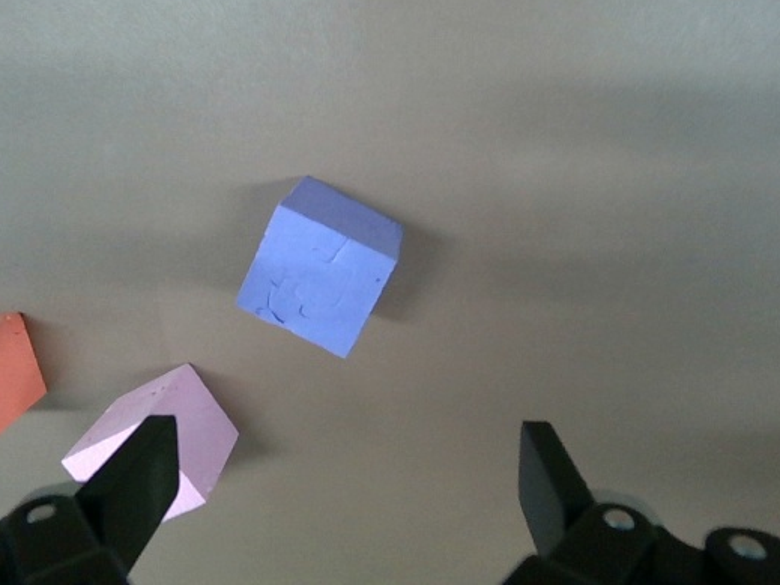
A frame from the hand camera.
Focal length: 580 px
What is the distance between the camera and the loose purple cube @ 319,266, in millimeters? About 278 millimeters
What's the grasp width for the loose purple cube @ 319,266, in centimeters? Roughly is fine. About 6 centimeters
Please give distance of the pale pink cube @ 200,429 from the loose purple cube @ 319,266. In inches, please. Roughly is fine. About 6 inches
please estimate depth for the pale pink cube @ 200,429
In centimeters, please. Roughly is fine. About 35 centimeters
